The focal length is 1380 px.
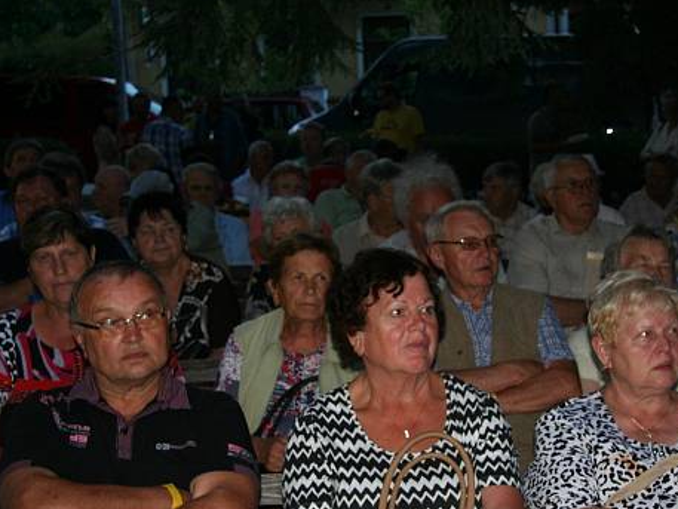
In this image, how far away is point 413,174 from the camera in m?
7.51

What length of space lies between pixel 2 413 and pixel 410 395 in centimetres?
136

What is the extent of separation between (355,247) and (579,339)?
3.87 metres

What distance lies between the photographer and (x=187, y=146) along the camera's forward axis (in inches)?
743

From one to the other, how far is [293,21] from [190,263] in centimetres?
139

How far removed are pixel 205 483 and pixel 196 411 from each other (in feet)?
0.86

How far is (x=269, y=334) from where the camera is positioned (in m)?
5.59

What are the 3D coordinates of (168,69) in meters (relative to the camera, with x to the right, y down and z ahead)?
(-0.89, -0.97, 7.31)

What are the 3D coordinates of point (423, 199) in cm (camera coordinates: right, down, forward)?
(44, -29, 726)

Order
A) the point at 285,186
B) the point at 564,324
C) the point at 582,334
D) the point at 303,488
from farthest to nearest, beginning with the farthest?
the point at 285,186 → the point at 564,324 → the point at 582,334 → the point at 303,488

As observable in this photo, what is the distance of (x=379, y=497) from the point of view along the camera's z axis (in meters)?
4.11

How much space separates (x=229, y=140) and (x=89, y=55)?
1189 cm

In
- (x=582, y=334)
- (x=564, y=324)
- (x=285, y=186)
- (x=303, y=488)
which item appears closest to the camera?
(x=303, y=488)

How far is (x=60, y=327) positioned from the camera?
5.45 m

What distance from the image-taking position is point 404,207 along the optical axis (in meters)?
7.47

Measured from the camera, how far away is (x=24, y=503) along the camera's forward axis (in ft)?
13.5

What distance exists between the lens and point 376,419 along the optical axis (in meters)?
4.33

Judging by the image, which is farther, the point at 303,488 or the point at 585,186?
the point at 585,186

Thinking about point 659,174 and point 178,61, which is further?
point 659,174

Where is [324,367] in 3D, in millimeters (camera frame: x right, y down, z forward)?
(-57, 433, 5302)

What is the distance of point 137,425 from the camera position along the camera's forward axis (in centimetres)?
436

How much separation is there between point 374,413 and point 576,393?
113 centimetres

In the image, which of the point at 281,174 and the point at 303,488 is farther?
the point at 281,174
